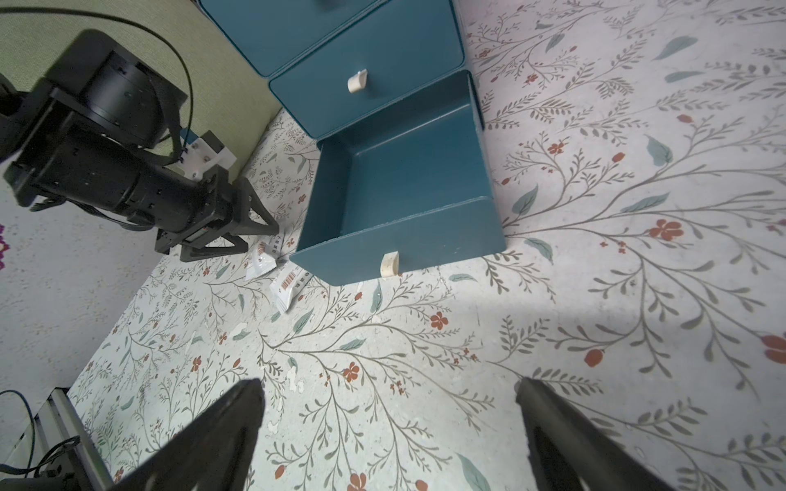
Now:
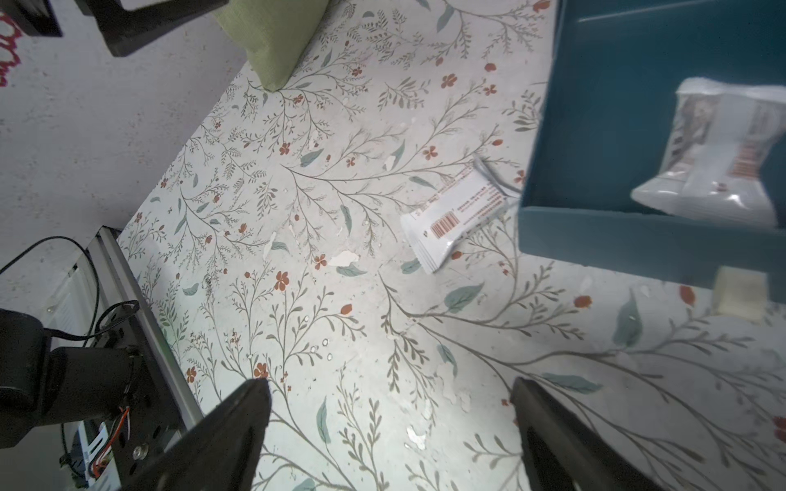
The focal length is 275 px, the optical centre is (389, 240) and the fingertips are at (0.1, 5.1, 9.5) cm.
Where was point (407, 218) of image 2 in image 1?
[272, 286]
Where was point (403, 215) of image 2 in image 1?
[270, 285]
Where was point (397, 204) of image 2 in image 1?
[271, 280]
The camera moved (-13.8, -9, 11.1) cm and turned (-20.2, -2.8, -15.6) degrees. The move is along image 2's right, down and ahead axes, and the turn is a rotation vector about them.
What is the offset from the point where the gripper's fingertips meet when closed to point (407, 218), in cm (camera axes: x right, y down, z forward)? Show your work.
In image 1: (272, 286)
Lens distortion: small
Without the rotation = (272, 286) rotated by (20.2, 2.8, 15.6) degrees = (290, 157)
Parallax in x = 290 - 407 = -117 px
Pixels from centre = 290 - 389 = -99 px
Depth = (focal length * move right - pixels from centre * move ahead) / parallax = (275 * (-13.8) - (-99) * 11.1) / (-117) = (-3795 - (-1098.9)) / (-117) = -2696.1 / (-117) = 23.0 cm
Right of the camera = (x - centre x) * depth / focal length = (407 - 389) * 23.0 / 275 = 1.5 cm
Down from the camera = (y - centre y) * depth / focal length = (218 - 240) * 23.0 / 275 = -1.8 cm
Offset = (right, down, depth) - fingertips = (1.5, -1.8, 23.0) - (0.1, 5.1, 9.5) = (1.4, -6.9, 13.5) cm
Between the fingers? no
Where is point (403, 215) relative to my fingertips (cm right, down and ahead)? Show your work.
In image 1: (270, 285)
Lens distortion: small
Without the rotation = (270, 285) rotated by (20.2, 2.8, 15.6) degrees = (288, 156)
Parallax in x = 288 - 403 = -115 px
Pixels from centre = 288 - 389 = -101 px
Depth = (focal length * move right - pixels from centre * move ahead) / parallax = (275 * (-13.8) - (-101) * 11.1) / (-115) = (-3795 - (-1121.1)) / (-115) = -2673.9 / (-115) = 23.3 cm
Right of the camera = (x - centre x) * depth / focal length = (403 - 389) * 23.3 / 275 = 1.2 cm
Down from the camera = (y - centre y) * depth / focal length = (215 - 240) * 23.3 / 275 = -2.1 cm
Offset = (right, down, depth) - fingertips = (1.2, -2.1, 23.3) - (0.1, 5.1, 9.5) = (1.1, -7.2, 13.8) cm
Between the fingers? no
